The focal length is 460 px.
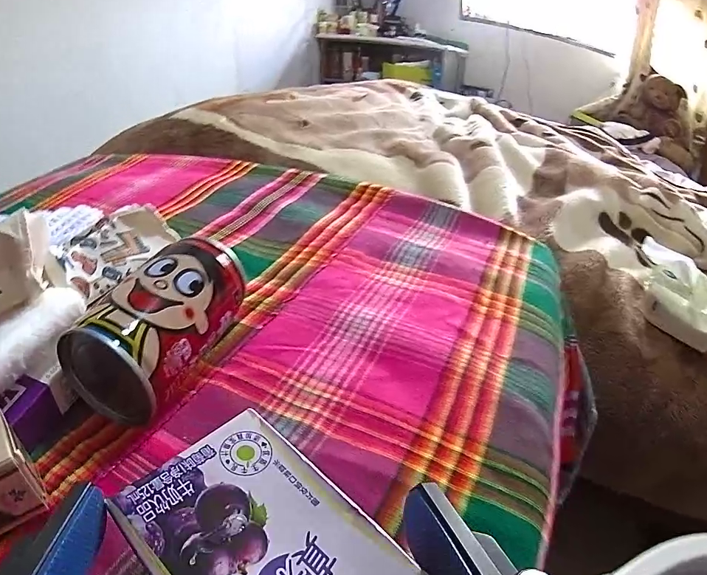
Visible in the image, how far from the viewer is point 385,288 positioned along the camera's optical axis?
276 millimetres

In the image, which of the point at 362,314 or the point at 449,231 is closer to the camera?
the point at 362,314

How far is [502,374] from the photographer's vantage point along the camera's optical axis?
0.220 metres

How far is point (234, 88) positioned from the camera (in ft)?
5.954

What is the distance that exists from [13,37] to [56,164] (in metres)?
0.459

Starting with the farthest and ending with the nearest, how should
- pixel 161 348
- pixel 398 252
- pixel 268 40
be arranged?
pixel 268 40
pixel 398 252
pixel 161 348

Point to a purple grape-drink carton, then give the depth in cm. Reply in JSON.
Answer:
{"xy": [262, 570], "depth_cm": 8.4}

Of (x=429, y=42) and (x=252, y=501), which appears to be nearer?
(x=252, y=501)

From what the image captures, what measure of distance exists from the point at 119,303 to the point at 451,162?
23.74 inches

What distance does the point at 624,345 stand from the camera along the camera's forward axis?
1.367 feet

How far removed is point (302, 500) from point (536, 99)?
8.724ft

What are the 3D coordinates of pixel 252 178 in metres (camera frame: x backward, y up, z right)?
(-0.416, 0.104, -0.090)

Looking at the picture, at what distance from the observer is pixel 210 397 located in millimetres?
187

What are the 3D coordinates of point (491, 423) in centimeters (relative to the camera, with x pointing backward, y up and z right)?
(-19.1, -5.7, 6.3)

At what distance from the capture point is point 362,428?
0.595ft

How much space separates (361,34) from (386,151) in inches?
73.05

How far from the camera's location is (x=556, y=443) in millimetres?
191

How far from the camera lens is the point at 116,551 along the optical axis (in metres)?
0.119
